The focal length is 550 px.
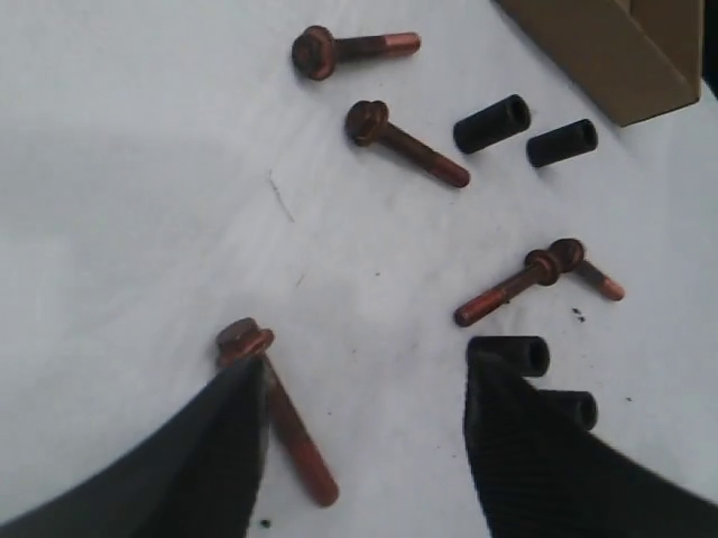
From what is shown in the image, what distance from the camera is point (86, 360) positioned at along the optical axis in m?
0.161

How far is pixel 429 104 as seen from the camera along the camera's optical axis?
272 millimetres

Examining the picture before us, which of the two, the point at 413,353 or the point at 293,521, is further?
the point at 413,353

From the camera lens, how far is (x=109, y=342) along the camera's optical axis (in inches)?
6.53

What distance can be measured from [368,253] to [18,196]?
0.414 ft

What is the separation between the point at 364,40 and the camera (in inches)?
9.29

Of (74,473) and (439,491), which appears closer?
(74,473)

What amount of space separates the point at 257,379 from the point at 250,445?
0.012 meters

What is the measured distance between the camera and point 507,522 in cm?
9.4

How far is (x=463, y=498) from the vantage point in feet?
0.798

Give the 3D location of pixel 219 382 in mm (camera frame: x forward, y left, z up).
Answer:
(101, 26, -25)

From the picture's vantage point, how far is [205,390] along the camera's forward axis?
9.9 cm

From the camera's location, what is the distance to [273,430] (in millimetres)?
193

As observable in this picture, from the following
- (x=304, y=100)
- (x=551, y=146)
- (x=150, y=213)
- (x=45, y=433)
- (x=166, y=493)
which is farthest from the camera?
(x=551, y=146)

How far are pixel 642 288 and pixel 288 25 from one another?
290 mm

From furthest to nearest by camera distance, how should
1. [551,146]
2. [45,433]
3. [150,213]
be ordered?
1. [551,146]
2. [150,213]
3. [45,433]

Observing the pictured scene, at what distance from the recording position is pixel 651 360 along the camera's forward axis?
36.7 cm

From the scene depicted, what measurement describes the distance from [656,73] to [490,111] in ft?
0.462

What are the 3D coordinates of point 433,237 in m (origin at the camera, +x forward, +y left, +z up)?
(0.259, -0.035, 0.004)

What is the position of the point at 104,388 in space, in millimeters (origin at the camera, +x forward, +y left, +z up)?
(163, 74, -42)

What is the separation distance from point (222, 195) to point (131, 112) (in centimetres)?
3.9

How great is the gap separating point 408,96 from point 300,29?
6.1 cm

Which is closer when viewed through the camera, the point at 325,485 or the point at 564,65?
the point at 325,485
